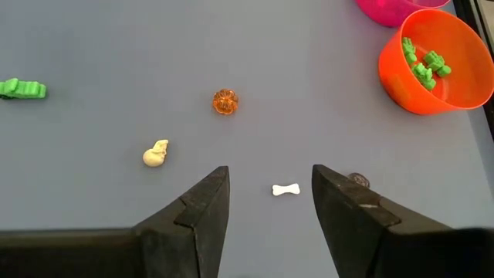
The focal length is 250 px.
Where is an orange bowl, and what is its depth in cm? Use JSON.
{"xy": [463, 50], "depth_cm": 28.7}
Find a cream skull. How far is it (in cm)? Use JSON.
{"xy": [155, 154], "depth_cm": 19.8}
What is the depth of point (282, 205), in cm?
22.1
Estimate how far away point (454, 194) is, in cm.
26.5
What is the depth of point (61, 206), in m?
0.18
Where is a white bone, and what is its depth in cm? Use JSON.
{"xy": [285, 189], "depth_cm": 22.1}
